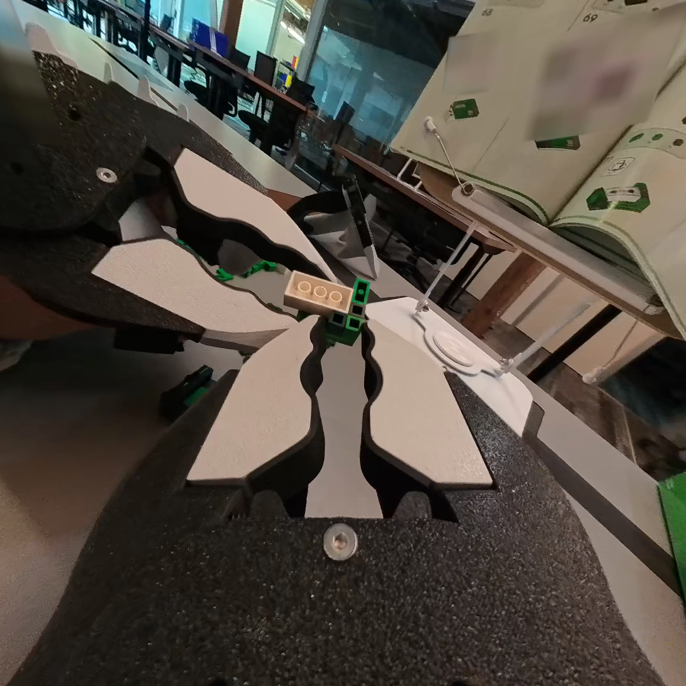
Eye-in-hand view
Question: What depth does the camera see the spot at (293, 4) at in m? Roughly is fine.
Answer: 4.47

Question: i need the depth for the spot at (561, 1)
I need it in m. Roughly is fine.
Answer: 0.25

Question: Distance to the spot at (194, 41) exceeds distance to the spot at (394, 222) by how much in m? Roughly is fine.
Answer: 0.66

Question: Estimate the distance that separates the spot at (561, 1) and the spot at (339, 383). I need it in m. Roughly is fine.
Answer: 0.38

Question: what is distance between the spot at (394, 222) and the spot at (61, 508)
I need it in m. Roughly is fine.
Answer: 2.12

Question: need distance the spot at (194, 41) to the spot at (293, 4)
I need it in m. Roughly is fine.
Answer: 3.15

Question: Is the camera closer to the spot at (495, 112) than to the spot at (61, 508)? Yes or no?
Answer: no

Question: How far is the spot at (339, 383) from where the picture was taken in m? Roughly is fine.
Answer: 0.24

